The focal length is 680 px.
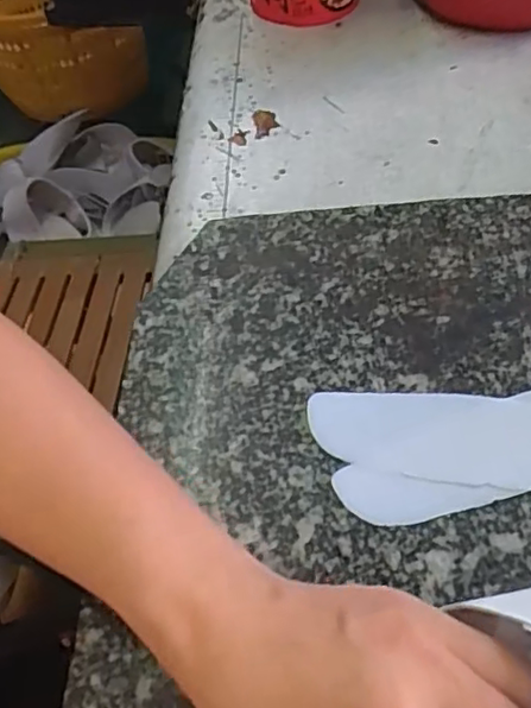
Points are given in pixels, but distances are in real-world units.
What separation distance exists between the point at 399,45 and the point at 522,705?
1.527ft

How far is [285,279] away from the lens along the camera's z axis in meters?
0.374

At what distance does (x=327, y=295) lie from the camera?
0.364 m

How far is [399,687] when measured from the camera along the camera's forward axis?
19.8cm

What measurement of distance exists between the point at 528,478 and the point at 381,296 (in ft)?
0.391

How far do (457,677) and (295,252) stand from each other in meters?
0.237

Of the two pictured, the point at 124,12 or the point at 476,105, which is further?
the point at 124,12

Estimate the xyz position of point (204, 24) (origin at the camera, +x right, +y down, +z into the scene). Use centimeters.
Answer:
(-5.3, -28.6, 57.2)

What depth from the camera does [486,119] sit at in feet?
1.480

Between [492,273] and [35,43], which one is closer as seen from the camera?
[492,273]

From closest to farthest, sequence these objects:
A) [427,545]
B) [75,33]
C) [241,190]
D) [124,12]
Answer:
[427,545] → [241,190] → [124,12] → [75,33]

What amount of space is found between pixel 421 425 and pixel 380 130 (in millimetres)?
240

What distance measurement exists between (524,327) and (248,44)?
13.69 inches

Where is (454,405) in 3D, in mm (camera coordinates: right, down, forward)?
(89, 24, 316)

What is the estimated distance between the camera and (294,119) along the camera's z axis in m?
0.482

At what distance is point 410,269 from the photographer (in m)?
0.366

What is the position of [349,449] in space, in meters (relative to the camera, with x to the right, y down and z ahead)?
(0.039, 0.043, 0.312)

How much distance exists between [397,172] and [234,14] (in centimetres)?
24.1

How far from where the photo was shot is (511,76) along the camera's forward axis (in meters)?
0.481

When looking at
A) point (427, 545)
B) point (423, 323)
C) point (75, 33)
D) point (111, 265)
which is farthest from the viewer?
point (75, 33)

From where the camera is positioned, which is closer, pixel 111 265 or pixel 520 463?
pixel 520 463

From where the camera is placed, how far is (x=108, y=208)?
1.047 m

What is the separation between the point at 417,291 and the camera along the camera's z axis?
357mm
